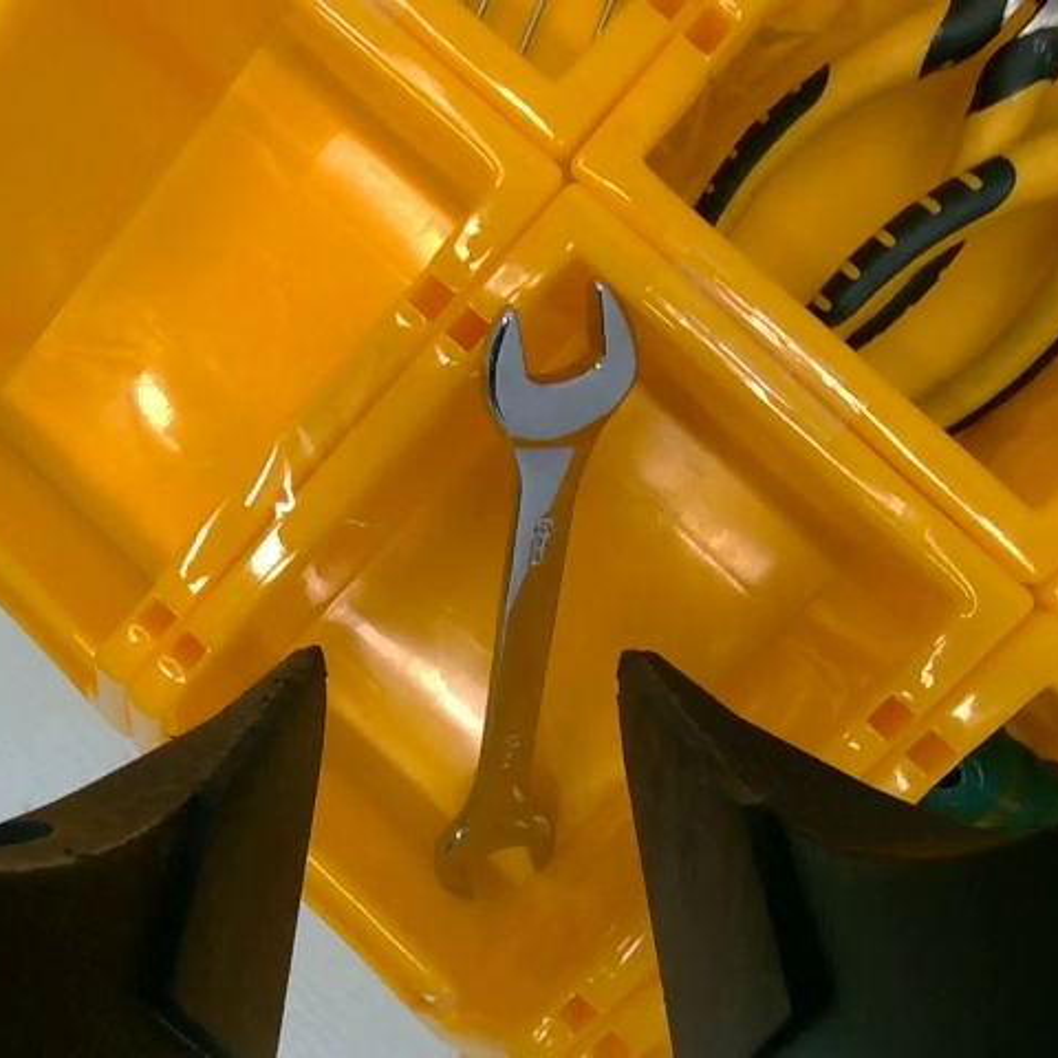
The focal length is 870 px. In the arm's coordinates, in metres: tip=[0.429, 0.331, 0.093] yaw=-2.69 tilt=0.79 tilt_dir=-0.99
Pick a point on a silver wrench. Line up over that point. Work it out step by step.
Silver wrench: at (534, 576)
Spot straight below the gripper: (499, 625)
Offset right in the image ≈ 0.009 m
Offset up in the image ≈ 0.011 m
Image right, in the arm's axes = (cos(yaw), sin(yaw)) = (cos(-2.69), sin(-2.69)) = (-0.900, -0.436)
Image up, in the arm's axes = (-sin(yaw), cos(yaw)) = (0.436, -0.900)
Move = offset right × image right + offset up × image up = 0.009 × (-0.900, -0.436) + 0.011 × (0.436, -0.900) = (-0.003, -0.014) m
Goal = tip + move = (0.429, 0.331) + (-0.003, -0.014) = (0.426, 0.317) m
Length of the move = √((-0.003)² + (-0.014)²) = 0.014 m
Lined up already (within 0.02 m)? 0.014 < 0.02, so yes
